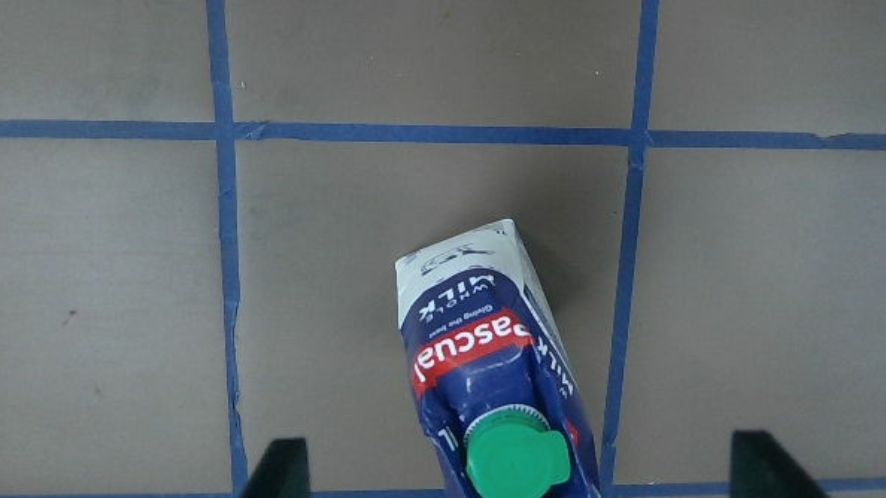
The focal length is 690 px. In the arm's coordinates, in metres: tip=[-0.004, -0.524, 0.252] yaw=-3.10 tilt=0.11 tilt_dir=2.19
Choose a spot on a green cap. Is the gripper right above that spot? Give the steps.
Green cap: pixel (509, 461)
Spot straight below the gripper: (478, 296)
Gap right in the picture: about 0.006 m
Gap up in the picture: about -0.044 m
Picture right, in the arm's axes = (cos(yaw), sin(yaw)) = (cos(-3.10), sin(-3.10)) = (-0.999, -0.042)
Picture up, in the arm's axes = (-sin(yaw), cos(yaw)) = (0.042, -0.999)
Move = gap right * picture right + gap up * picture up = 0.006 * (-0.999, -0.042) + (-0.044) * (0.042, -0.999) = (-0.008, 0.044) m
Target = tip + move = (-0.004, -0.524) + (-0.008, 0.044) = (-0.012, -0.480) m
Length of the move = sqrt((-0.008)^2 + 0.044^2) = 0.045 m
Lined up (within 0.02 m)? 0.045 >= 0.02, so no
